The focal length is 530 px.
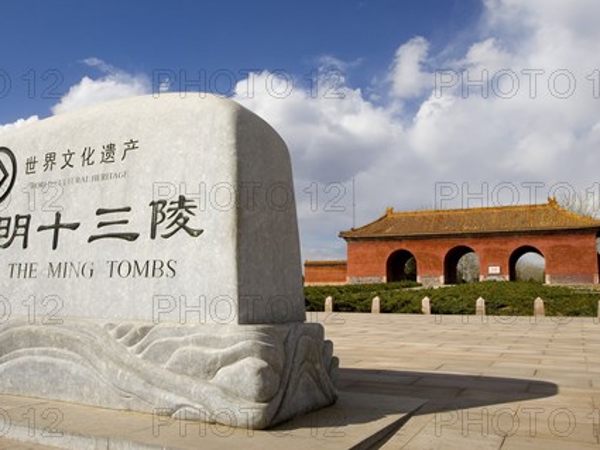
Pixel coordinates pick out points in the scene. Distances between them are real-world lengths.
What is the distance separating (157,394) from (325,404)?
1368mm

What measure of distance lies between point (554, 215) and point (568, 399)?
30928mm

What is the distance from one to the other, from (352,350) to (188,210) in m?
5.66

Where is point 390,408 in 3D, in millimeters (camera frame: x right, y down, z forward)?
(742, 1510, 4369)

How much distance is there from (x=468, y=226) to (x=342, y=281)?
8995mm

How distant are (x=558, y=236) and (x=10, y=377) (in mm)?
31823

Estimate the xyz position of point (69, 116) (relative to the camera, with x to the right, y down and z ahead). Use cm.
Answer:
(-225, -106, 518)

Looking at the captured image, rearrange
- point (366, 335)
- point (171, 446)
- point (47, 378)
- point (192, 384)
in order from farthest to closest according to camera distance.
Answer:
point (366, 335), point (47, 378), point (192, 384), point (171, 446)

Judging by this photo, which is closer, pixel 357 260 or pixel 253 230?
pixel 253 230

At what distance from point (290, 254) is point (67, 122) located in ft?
8.38

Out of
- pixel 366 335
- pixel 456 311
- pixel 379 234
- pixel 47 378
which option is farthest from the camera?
pixel 379 234

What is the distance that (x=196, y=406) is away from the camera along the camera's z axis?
363 cm

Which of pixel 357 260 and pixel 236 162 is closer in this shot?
pixel 236 162

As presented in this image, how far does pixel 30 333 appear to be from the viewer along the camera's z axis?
177 inches

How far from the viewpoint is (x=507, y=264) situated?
106 ft

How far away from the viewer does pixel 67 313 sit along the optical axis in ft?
15.0

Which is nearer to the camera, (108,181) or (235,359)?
(235,359)

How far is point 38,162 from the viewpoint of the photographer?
16.8ft

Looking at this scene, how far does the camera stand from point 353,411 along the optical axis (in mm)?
4235

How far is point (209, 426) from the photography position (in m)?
3.54

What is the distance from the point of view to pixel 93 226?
4.58 meters

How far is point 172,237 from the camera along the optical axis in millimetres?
4169

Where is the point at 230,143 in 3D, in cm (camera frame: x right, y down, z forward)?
(-54, -63, 413)
